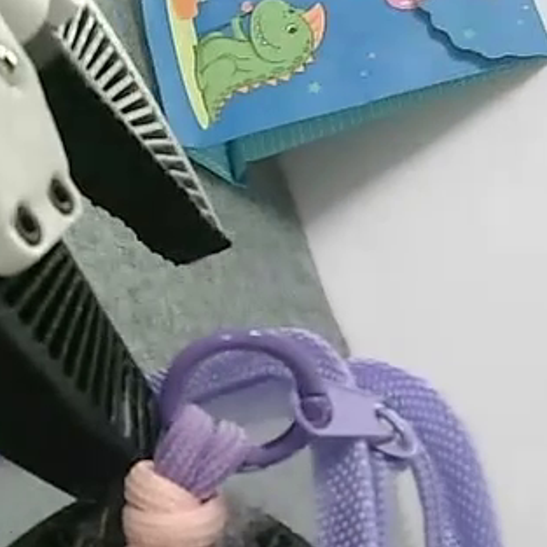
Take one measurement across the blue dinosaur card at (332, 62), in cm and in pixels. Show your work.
Actual size ≈ 25.3 cm
Edges: (152, 62), (516, 62)
Apparent size = 516 − 152 = 364 px
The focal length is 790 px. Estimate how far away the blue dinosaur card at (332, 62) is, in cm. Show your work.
Depth = focal length × actual size ÷ apparent size = 790 × 25.3 ÷ 364 = 54.9 cm
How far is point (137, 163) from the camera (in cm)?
15.1
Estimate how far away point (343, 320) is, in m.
0.624
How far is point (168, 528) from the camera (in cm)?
11.6
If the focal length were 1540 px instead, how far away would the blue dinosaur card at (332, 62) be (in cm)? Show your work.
Depth = focal length × actual size ÷ apparent size = 1540 × 25.3 ÷ 364 = 107.0 cm
